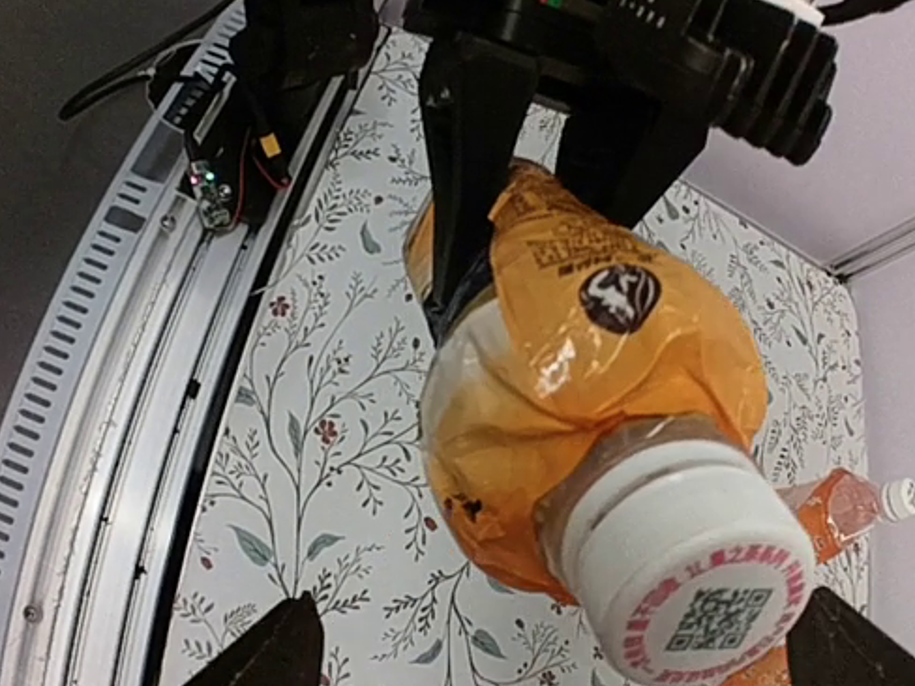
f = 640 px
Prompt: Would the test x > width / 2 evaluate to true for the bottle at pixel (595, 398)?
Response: yes

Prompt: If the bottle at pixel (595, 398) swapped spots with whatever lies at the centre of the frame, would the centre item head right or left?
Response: right

